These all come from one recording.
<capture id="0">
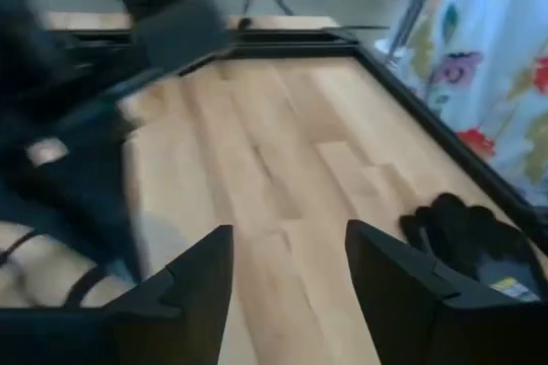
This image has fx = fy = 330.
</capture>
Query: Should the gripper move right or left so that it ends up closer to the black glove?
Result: right
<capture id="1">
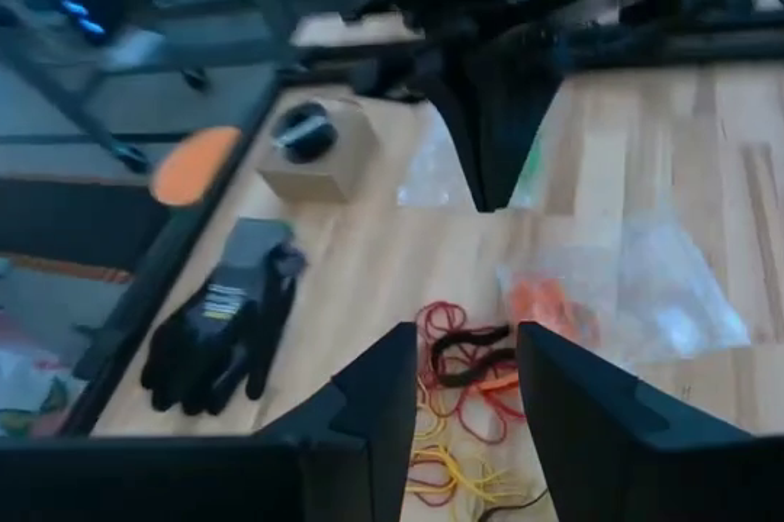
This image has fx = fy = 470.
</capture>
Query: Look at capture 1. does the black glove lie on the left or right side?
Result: left
